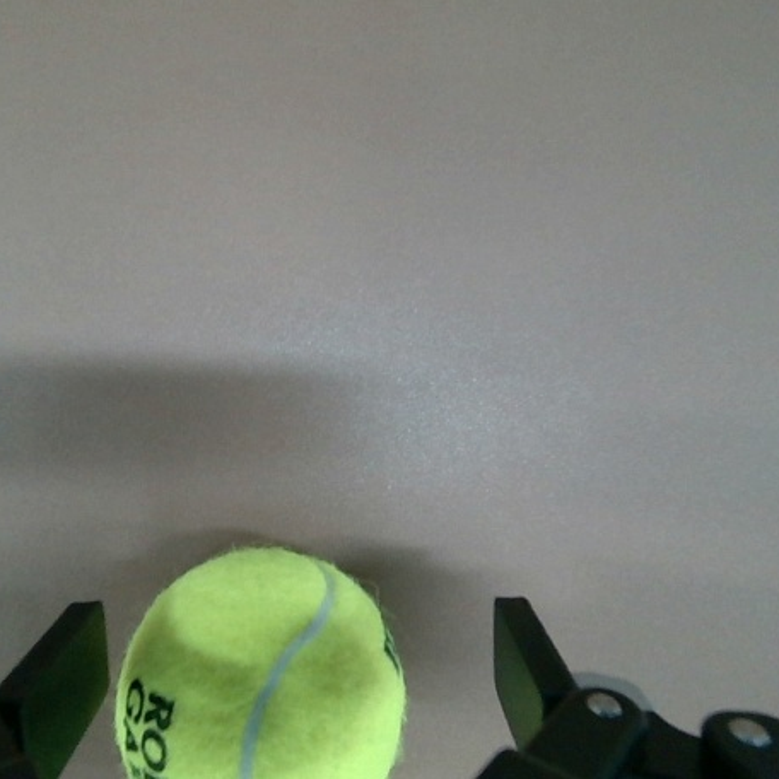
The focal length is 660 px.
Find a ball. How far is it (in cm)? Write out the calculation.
Location: (262, 672)
Opposite edges: (123, 663), (398, 663)
Size in the image = 398 - 123 = 275 px
Actual size ≈ 6.8 cm
Depth = focal length × actual size / size in the image = 660 × 6.8 / 275 = 16.3 cm
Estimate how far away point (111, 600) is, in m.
0.19
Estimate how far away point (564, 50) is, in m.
0.21
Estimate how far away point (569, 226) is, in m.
0.21
